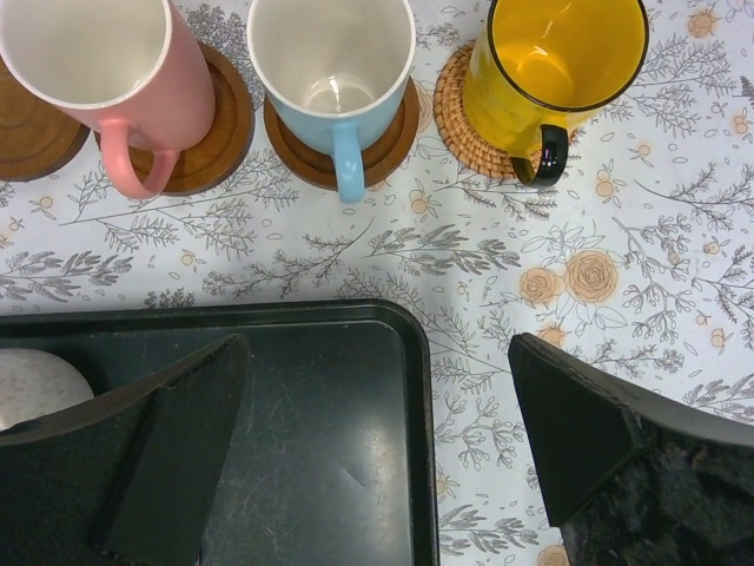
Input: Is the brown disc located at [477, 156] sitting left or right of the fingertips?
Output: right
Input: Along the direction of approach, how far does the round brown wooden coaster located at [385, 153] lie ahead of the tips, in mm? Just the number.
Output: 198
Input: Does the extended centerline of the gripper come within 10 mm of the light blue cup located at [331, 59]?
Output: no
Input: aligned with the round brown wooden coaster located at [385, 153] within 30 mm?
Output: no
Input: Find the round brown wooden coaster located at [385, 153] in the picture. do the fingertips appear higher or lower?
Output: lower
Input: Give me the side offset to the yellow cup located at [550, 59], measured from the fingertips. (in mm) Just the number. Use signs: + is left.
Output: -119
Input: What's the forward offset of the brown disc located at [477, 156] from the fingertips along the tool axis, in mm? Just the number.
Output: 203
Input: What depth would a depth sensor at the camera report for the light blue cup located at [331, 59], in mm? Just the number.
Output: 300
